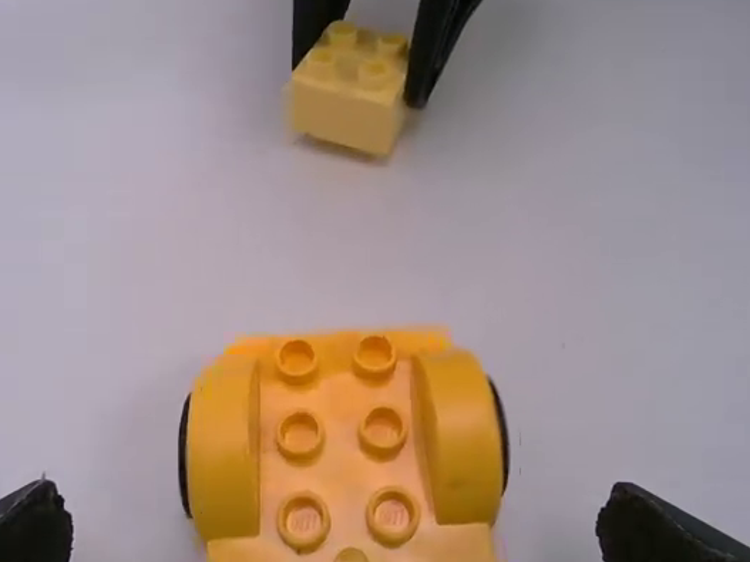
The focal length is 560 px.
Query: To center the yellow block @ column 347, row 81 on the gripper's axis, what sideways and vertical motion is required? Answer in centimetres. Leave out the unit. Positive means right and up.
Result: [0.6, 6.2]
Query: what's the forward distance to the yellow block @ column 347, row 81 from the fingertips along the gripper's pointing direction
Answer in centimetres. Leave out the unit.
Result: 10.4
